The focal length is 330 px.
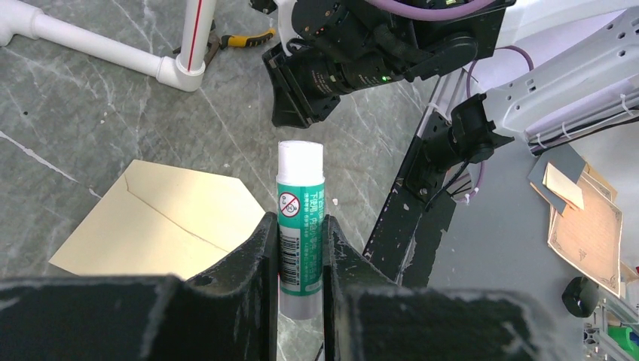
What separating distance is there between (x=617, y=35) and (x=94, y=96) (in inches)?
22.63

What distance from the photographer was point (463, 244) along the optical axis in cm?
56.1

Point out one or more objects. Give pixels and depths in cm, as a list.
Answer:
- grey marbled table (90, 128): 35.8 cm
- glue stick (301, 188): 12.3 cm
- envelope (158, 226): 35.5 cm

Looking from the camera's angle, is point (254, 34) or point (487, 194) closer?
point (254, 34)

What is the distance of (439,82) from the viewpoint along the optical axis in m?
0.691

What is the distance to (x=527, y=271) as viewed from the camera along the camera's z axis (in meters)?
0.616

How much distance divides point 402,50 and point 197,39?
210mm

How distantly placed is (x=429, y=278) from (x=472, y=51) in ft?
1.145

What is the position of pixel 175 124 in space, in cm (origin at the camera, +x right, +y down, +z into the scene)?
(-17.8, -7.3, 40.5)

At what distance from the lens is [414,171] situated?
553 millimetres

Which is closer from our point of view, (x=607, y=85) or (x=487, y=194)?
(x=607, y=85)

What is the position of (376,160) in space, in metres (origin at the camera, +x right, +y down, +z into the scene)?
(0.095, -0.036, 0.537)

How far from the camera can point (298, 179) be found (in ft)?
0.401

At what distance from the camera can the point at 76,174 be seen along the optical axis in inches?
13.34

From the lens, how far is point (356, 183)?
50.2cm

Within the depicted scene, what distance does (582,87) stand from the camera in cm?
37.4

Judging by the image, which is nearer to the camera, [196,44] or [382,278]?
[382,278]

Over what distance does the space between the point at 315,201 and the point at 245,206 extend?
0.953 ft
